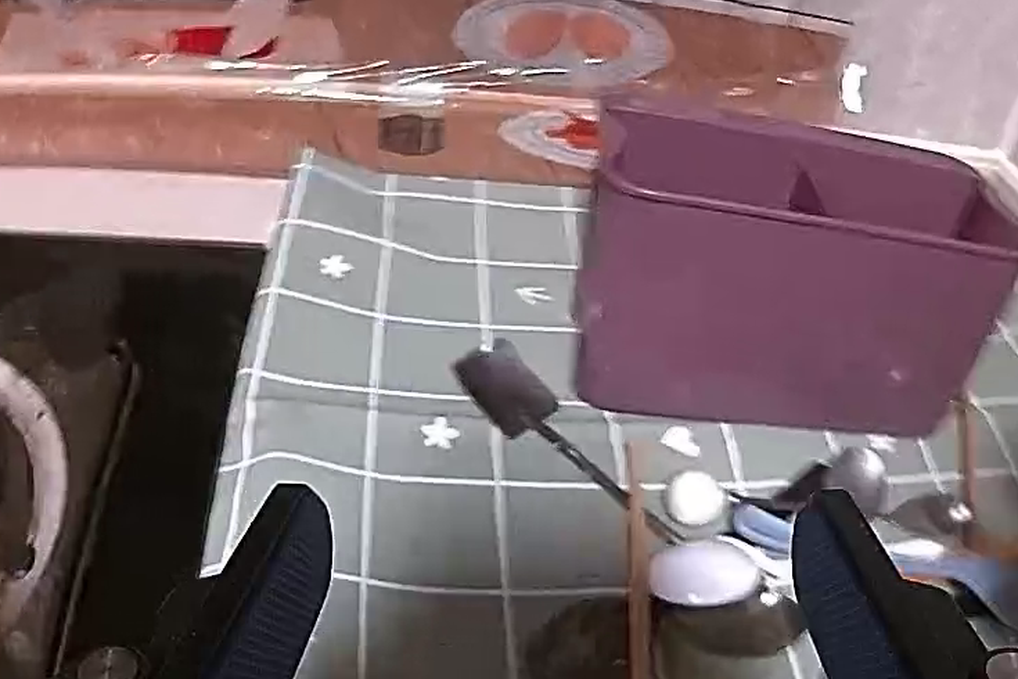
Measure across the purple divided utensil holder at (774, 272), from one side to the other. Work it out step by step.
Actual size ≈ 13.6 cm
Edge pixels: (782, 426), (826, 130)
Size in pixels = √((826 - 782)² + (426 - 130)²) = 299 px
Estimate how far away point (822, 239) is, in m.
0.309
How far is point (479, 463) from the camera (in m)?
0.327
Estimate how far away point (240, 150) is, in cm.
45.3
